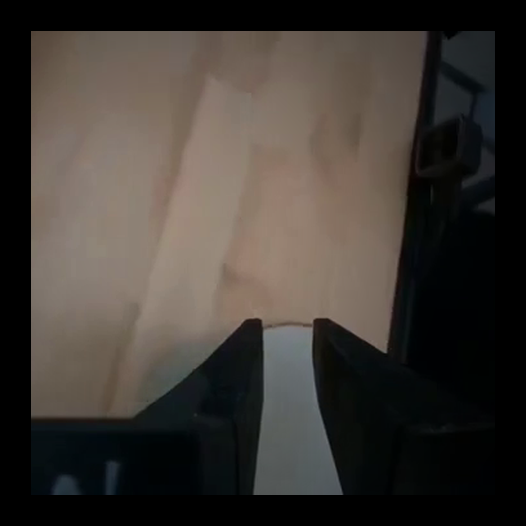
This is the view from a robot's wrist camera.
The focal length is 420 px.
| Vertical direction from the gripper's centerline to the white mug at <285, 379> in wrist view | down |
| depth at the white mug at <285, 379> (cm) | 16.1 |
